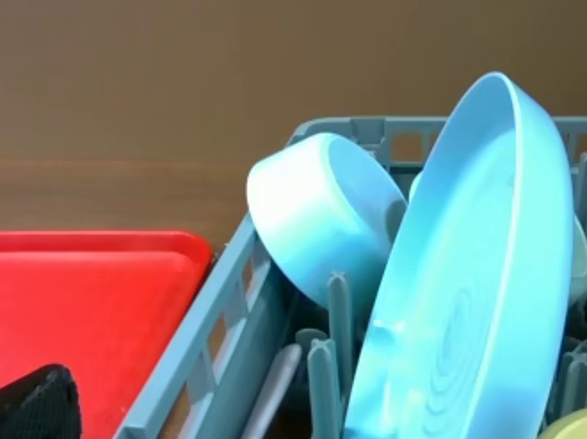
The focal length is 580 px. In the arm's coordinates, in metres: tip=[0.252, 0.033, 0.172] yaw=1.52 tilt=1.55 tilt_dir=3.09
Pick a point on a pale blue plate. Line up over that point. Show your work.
Pale blue plate: at (456, 368)
Spot straight below the gripper: below the image
Gap right in the image ≈ 0.037 m
Gap up in the image ≈ 0.104 m
Image right, in the arm's axes = (cos(yaw), sin(yaw)) = (cos(1.52), sin(1.52)) = (0.051, 0.999)
Image up, in the arm's axes = (-sin(yaw), cos(yaw)) = (-0.999, 0.051)
Move = gap right × image right + gap up × image up = 0.037 × (0.051, 0.999) + 0.104 × (-0.999, 0.051) = (-0.102, 0.042) m
New position = tip + move = (0.252, 0.033) + (-0.102, 0.042) = (0.150, 0.075) m
Distance to move = √((-0.102)² + 0.042²) = 0.110 m
Lined up before the move (within 0.02 m)? 0.110 ≥ 0.02, so no
